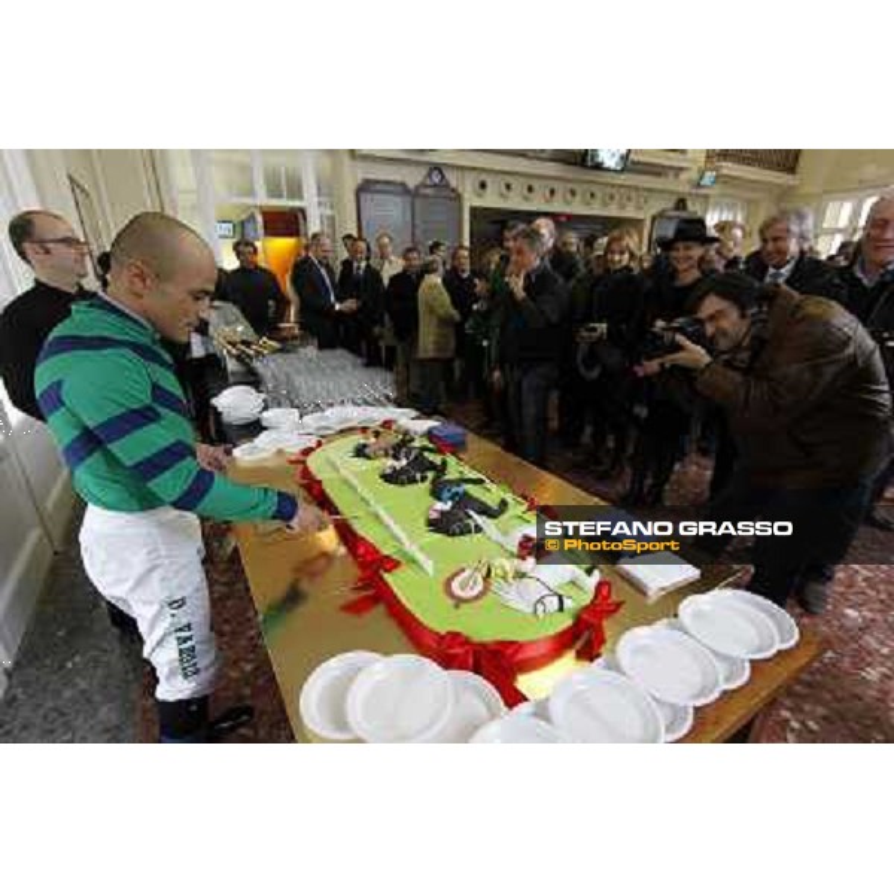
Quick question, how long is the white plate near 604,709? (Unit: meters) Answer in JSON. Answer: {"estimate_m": 0.20}
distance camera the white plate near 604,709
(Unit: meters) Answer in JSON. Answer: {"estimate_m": 1.06}
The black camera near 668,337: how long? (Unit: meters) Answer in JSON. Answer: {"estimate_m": 0.20}
